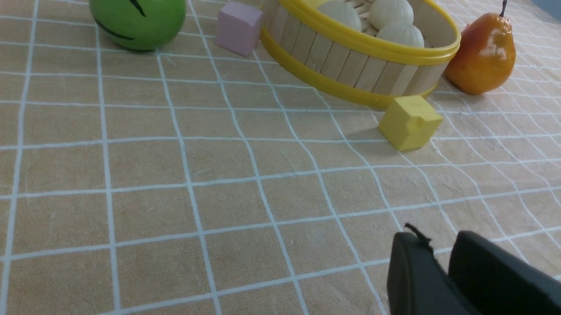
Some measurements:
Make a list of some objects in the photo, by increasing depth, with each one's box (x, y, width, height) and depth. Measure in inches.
green toy fruit: [89, 0, 97, 51]; 12.0 in
yellow block: [378, 95, 65, 56]; 13.1 in
yellow basket: [260, 0, 201, 108]; 14.3 in
purple block: [215, 2, 48, 54]; 14.4 in

